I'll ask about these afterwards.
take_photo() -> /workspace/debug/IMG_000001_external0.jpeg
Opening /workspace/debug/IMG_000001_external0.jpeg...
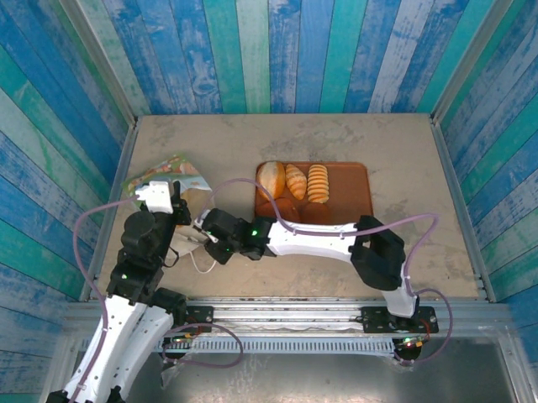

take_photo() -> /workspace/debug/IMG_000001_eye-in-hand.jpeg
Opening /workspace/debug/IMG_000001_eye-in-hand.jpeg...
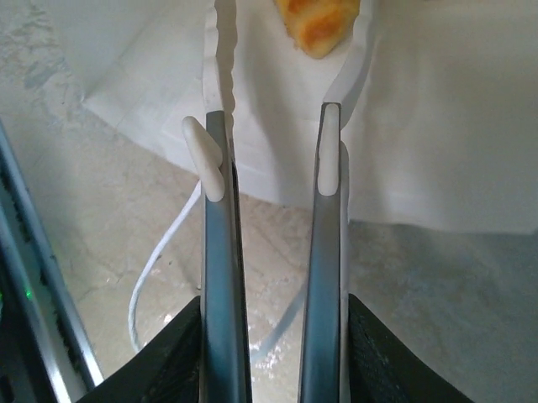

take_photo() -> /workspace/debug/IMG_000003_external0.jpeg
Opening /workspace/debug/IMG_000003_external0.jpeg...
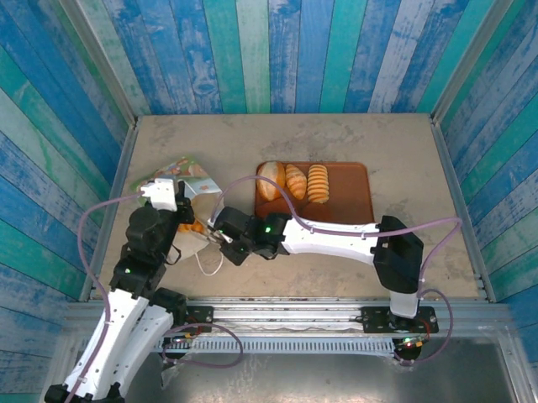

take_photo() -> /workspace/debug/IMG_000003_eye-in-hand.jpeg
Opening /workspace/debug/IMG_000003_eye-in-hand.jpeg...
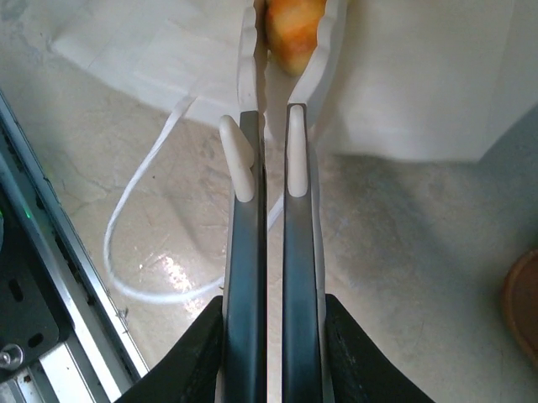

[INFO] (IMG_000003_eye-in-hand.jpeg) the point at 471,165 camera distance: 20 cm.
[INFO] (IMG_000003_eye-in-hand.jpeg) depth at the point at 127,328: 21 cm.
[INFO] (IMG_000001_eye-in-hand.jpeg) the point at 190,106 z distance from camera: 22 cm.
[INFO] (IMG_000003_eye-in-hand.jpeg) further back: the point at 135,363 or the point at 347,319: The point at 135,363.
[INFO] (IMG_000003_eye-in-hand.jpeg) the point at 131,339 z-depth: 21 cm.
